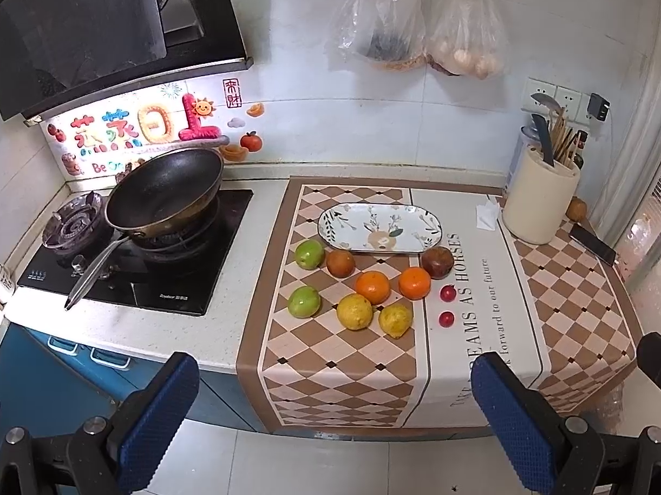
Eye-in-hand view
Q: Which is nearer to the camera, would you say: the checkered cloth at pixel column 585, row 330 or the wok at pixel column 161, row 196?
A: I'd say the checkered cloth.
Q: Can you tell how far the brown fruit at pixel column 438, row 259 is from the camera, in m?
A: Roughly 0.627 metres from the viewpoint.
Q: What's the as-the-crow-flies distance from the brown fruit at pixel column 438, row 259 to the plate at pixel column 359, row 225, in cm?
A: Just about 21.3 centimetres.
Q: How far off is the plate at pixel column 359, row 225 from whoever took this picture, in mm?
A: The depth is 764 millimetres.
